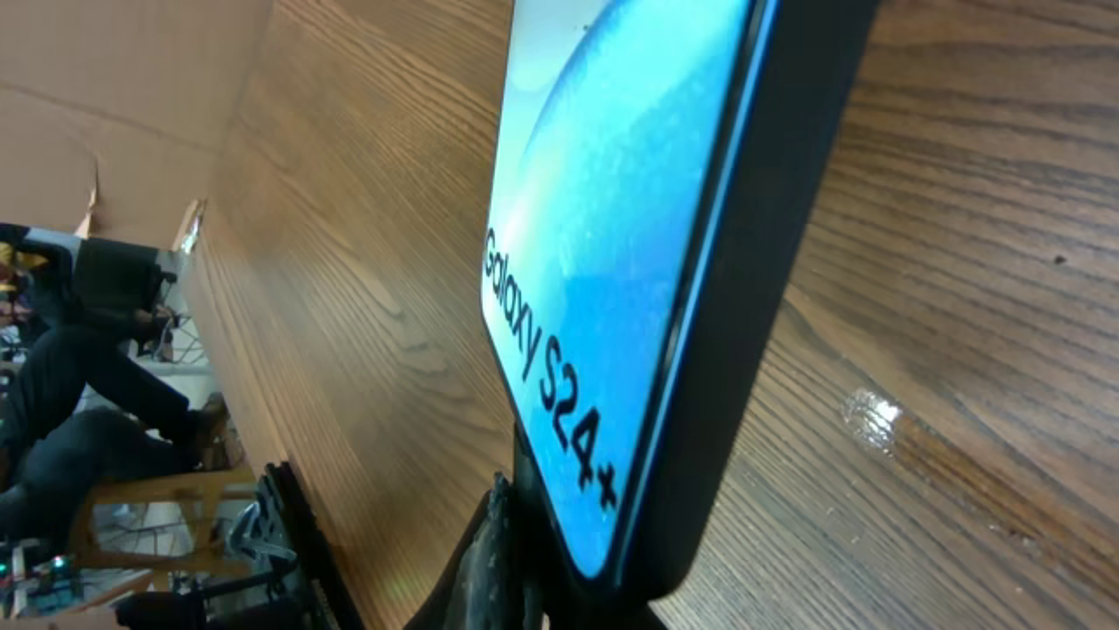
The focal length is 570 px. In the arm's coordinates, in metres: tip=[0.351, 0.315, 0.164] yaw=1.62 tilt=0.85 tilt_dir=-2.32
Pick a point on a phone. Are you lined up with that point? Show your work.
Phone: at (611, 263)
Where the gripper would land, going straight down: (820, 448)
Error right in the picture ≈ 0.025 m (measured in the arm's xy plane; from this camera angle, the point appears left of the landing spot)
Error up in the picture ≈ 0.036 m
Picture right, in the arm's axes = (cos(yaw), sin(yaw)) = (cos(1.62), sin(1.62)) = (-0.049, 0.999)
Picture up, in the arm's axes = (-sin(yaw), cos(yaw)) = (-0.999, -0.049)
Move = error right · picture right + error up · picture up = 0.025 · (-0.049, 0.999) + 0.036 · (-0.999, -0.049) = (-0.037, 0.023) m
Target = tip + move = (0.351, 0.315) + (-0.037, 0.023) = (0.314, 0.338) m
Distance to move = √((-0.037)² + 0.023²) = 0.044 m
Lined up (within 0.02 m)? 0.044 ≥ 0.02, so no
